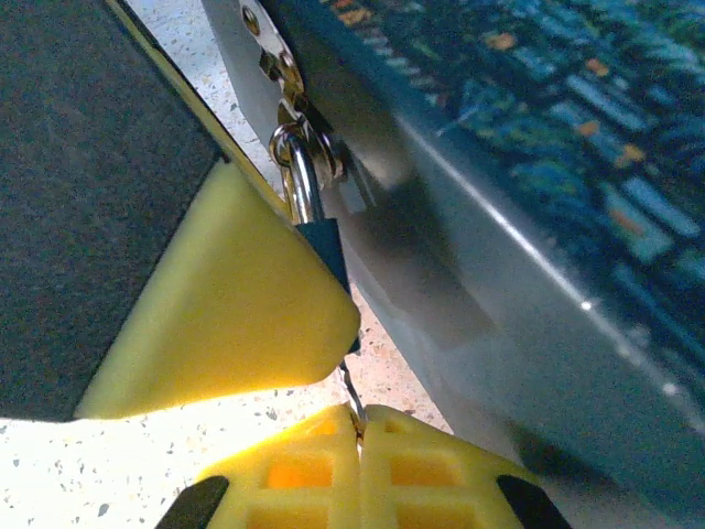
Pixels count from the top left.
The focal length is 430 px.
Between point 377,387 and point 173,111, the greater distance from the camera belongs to point 377,387.
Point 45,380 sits 4.7 cm from the camera.
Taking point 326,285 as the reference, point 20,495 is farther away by 10.2 cm.
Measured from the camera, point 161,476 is 15.5 cm away.
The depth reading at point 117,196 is 4.3 cm.
